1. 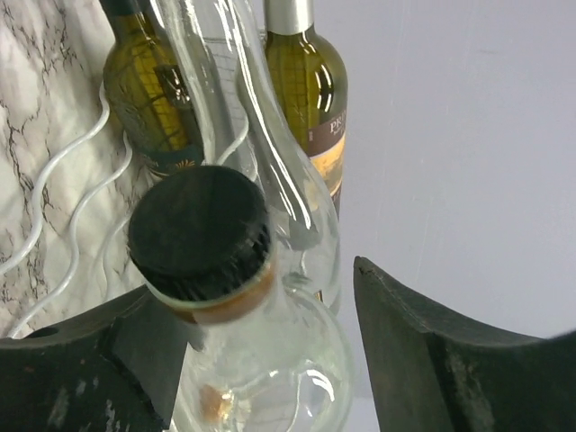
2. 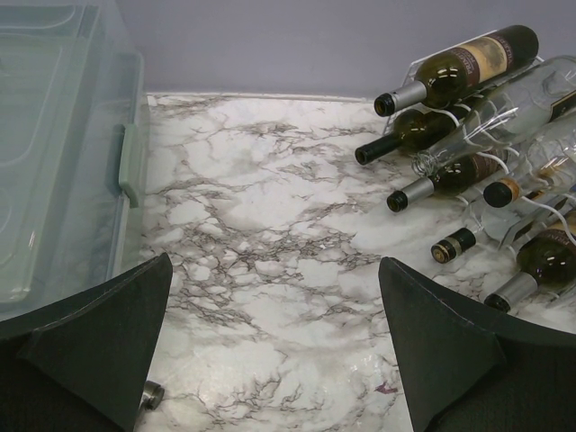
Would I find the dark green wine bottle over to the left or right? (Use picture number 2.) right
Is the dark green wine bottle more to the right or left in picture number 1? left
